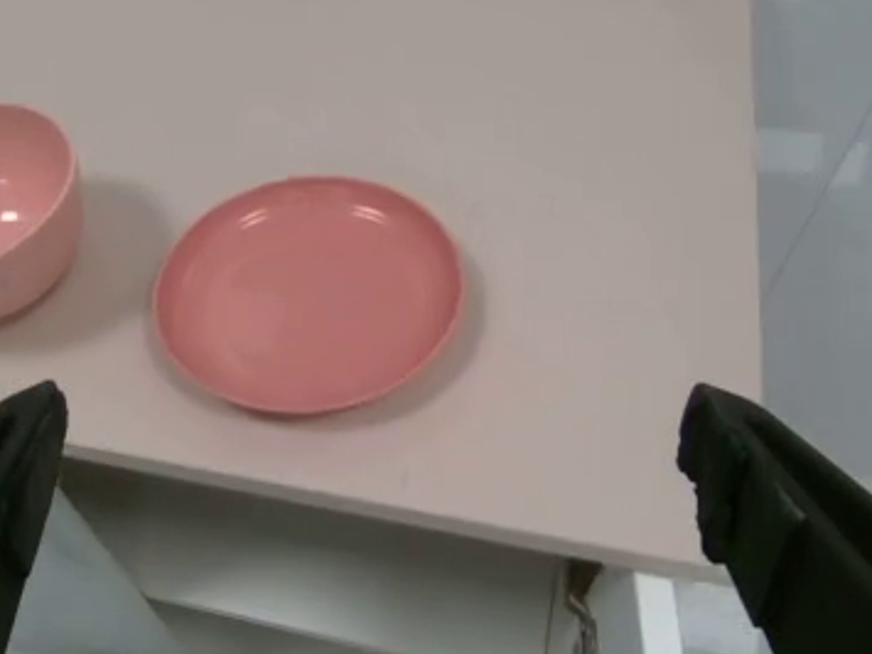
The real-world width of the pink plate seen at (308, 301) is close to 17 cm.
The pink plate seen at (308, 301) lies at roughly 46 cm from the camera.
